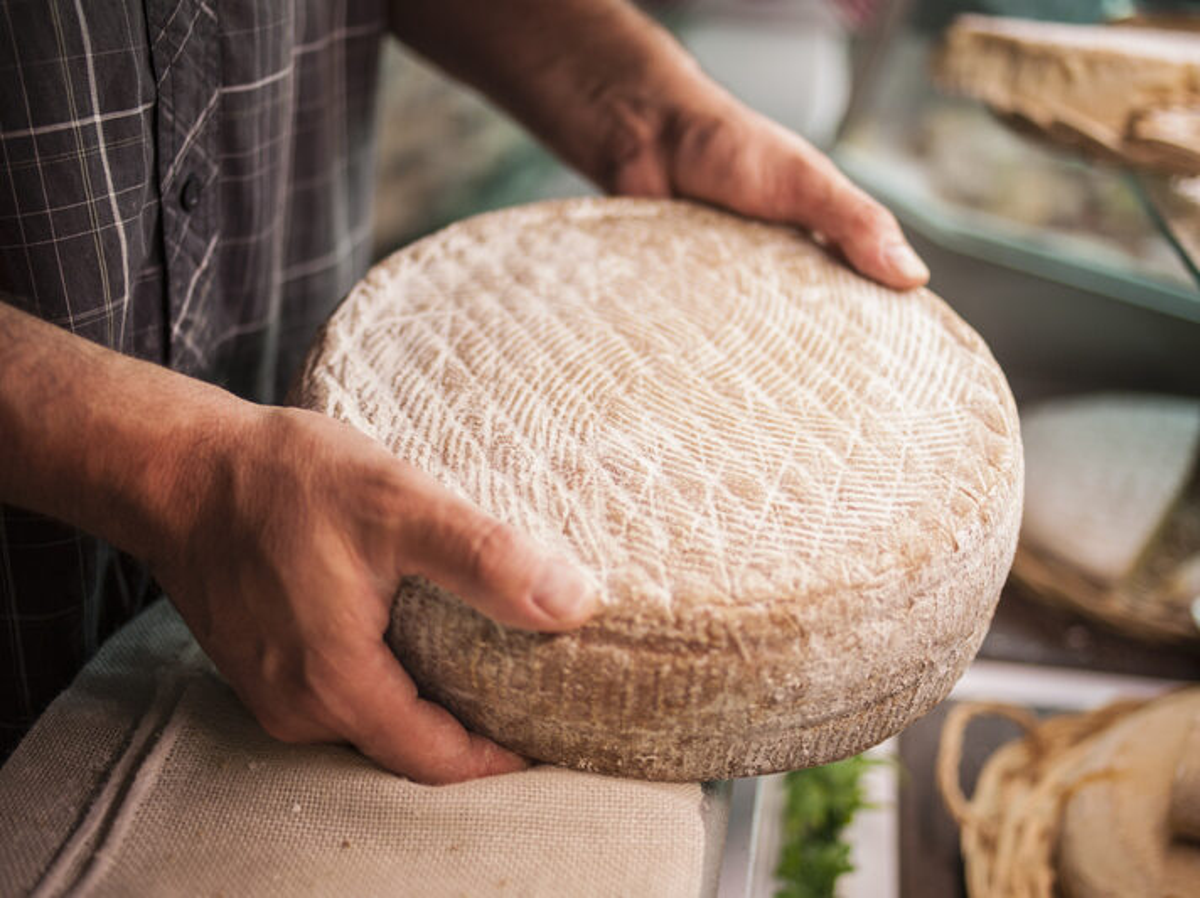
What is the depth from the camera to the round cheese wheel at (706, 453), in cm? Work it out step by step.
Opposite edges: (306, 403), (1015, 403)
Actual size across the view ~ 23.0 cm
Size in pixels = 1015 - 306 = 709 px
Focal length ~ 1390 px
Distance = focal length * actual size / size in pixels = 1390 * 23.0 / 709 = 45.1 cm
